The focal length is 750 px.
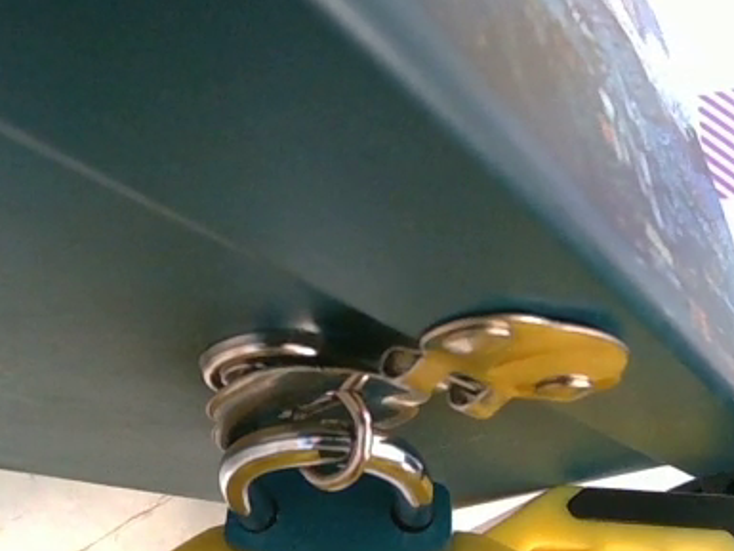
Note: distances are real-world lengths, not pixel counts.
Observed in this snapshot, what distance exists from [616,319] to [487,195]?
0.02 metres

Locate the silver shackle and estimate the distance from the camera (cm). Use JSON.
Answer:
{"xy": [319, 460], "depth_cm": 7.8}

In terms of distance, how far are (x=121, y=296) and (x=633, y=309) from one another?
46 mm

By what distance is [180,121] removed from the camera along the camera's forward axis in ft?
0.14

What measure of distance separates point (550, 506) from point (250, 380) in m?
0.07

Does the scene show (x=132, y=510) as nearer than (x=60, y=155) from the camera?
No

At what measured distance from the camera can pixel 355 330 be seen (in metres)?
0.07

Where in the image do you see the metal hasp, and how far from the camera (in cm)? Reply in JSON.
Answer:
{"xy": [511, 357], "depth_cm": 6.6}

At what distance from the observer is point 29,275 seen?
6.4cm

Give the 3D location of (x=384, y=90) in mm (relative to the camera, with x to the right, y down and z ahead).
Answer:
(1, -10, 43)

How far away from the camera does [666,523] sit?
12.2 cm

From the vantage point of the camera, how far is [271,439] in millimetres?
78

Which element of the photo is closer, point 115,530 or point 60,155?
point 60,155

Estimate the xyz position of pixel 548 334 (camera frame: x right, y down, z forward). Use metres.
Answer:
(0.015, 0.005, 0.063)

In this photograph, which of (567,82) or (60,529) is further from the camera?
(60,529)

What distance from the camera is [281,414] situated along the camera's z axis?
0.08 metres

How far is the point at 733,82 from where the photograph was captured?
2.020 ft

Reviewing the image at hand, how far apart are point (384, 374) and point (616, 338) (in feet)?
0.07

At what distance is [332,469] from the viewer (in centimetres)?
8.0
